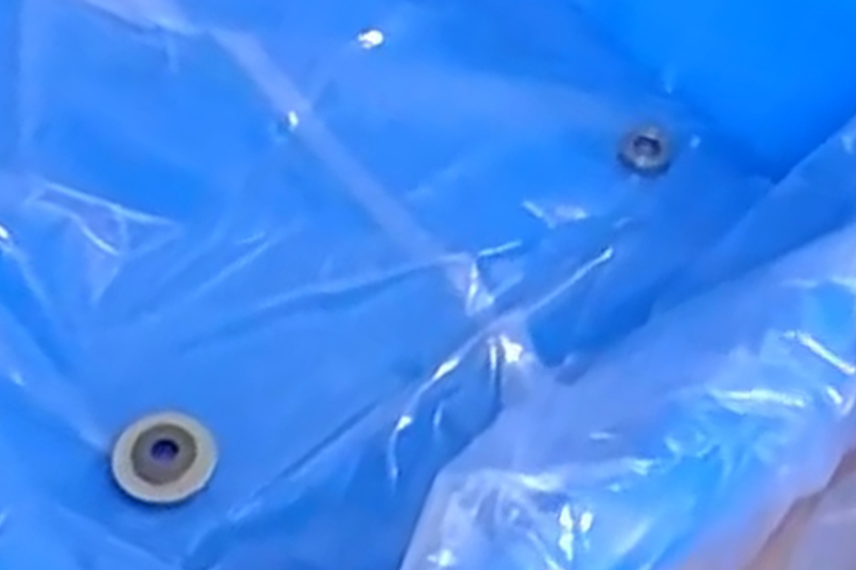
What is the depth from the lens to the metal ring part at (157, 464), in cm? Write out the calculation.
Edge pixels: (109, 458), (218, 458)
Physical span across the view ≈ 3.2 cm
Span in the image = 218 − 109 = 109 px
Focal length ≈ 1260 px
Depth = focal length × physical span / span in the image = 1260 × 3.2 / 109 = 37.0 cm
